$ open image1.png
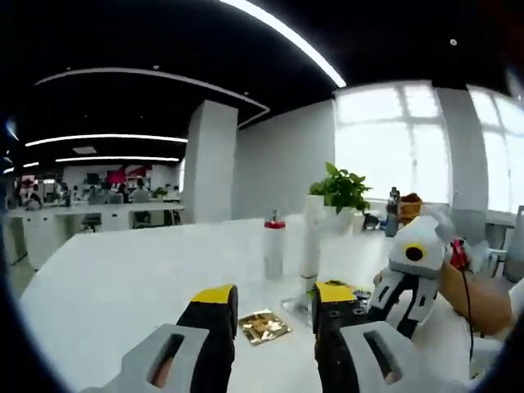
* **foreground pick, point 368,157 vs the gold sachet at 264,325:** gold sachet at 264,325
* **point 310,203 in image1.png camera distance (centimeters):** 30.5
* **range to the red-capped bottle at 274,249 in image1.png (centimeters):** 36.8
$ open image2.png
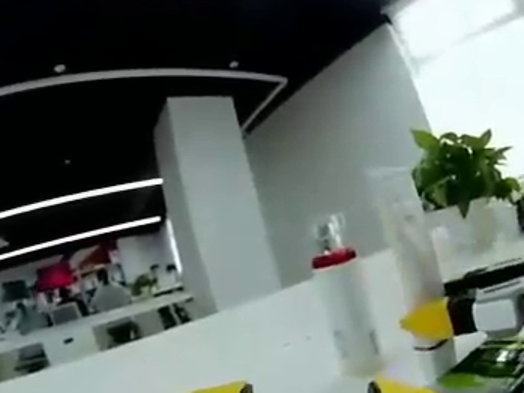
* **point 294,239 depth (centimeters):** 383.9
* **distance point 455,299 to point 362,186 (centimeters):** 280.4
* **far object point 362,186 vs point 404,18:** point 362,186
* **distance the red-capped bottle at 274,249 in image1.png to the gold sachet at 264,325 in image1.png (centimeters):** 17.5
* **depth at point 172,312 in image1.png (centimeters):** 21.3
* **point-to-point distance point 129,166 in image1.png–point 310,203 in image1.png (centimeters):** 534.8
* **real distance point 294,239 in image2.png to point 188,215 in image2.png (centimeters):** 150.3
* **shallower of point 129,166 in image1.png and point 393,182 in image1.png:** point 393,182 in image1.png
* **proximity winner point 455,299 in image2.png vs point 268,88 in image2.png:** point 455,299 in image2.png
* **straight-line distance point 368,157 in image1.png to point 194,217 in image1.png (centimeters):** 278.8
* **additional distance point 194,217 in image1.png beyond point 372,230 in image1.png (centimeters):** 171.3
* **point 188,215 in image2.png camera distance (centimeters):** 284.9
